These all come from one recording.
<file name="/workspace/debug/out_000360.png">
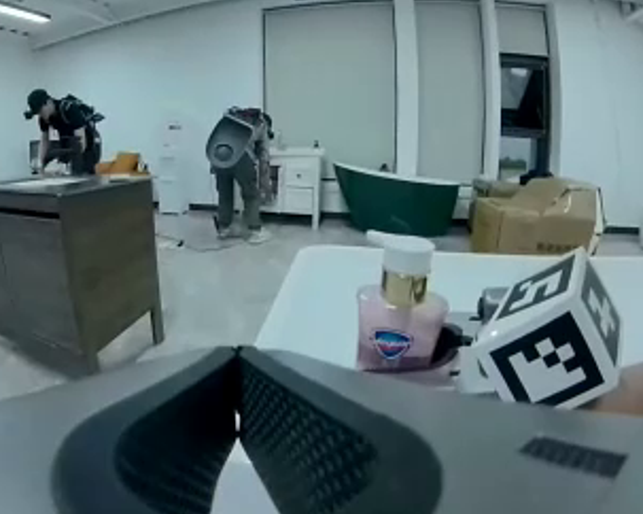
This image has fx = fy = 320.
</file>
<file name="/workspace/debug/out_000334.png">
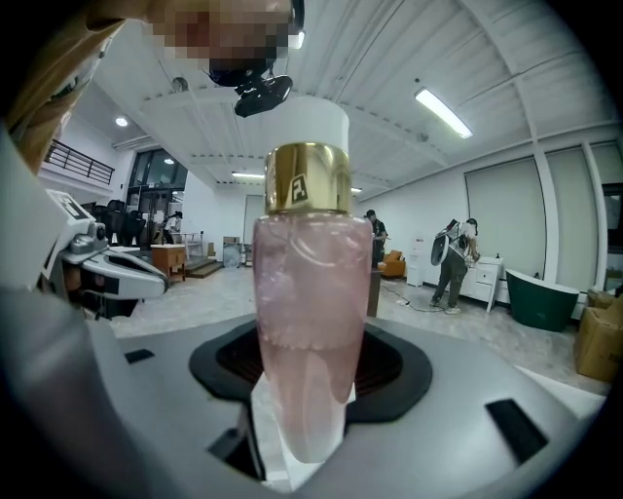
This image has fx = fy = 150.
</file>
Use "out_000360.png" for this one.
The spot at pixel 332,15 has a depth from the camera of 3.0 meters.
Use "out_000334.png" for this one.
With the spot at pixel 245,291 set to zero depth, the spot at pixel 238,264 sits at 2.1 meters.
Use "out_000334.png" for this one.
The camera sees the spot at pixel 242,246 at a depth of 5.0 meters.
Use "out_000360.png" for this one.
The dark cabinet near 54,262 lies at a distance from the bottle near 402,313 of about 1.0 meters.
